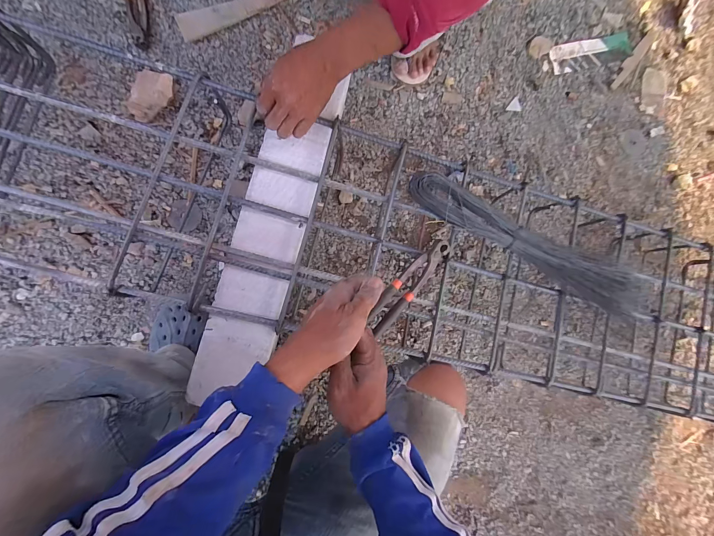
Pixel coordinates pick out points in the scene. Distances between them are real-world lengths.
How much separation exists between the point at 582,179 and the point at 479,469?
0.779 meters

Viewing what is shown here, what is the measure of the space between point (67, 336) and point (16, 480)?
1.666 feet

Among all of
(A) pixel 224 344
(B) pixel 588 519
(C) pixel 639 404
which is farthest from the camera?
(B) pixel 588 519

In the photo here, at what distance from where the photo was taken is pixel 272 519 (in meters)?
0.410

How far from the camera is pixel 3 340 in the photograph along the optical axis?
0.573m

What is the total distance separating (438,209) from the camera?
48.5 centimetres

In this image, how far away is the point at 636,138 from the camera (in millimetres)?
865

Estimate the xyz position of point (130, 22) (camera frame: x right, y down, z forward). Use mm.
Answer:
(-469, -509, 651)

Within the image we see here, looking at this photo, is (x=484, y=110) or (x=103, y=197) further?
(x=484, y=110)

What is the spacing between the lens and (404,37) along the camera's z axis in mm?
377

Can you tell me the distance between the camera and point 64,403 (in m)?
0.236

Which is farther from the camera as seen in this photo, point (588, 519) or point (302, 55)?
point (588, 519)

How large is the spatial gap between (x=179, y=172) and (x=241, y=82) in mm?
241

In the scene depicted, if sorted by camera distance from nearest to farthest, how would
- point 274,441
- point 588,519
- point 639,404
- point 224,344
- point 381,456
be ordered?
1. point 274,441
2. point 381,456
3. point 224,344
4. point 639,404
5. point 588,519

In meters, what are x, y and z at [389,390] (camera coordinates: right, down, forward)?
(0.052, 0.194, 0.499)

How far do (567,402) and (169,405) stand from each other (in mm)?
889

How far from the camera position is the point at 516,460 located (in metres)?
0.757

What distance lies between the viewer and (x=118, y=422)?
276 mm

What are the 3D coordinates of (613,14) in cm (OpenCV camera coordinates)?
(69.6, -68.6, 85.3)

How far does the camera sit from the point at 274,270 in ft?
1.543

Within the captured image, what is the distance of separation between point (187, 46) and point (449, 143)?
61.6 centimetres

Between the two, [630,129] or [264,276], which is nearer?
[264,276]

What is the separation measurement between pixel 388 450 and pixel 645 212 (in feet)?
3.265
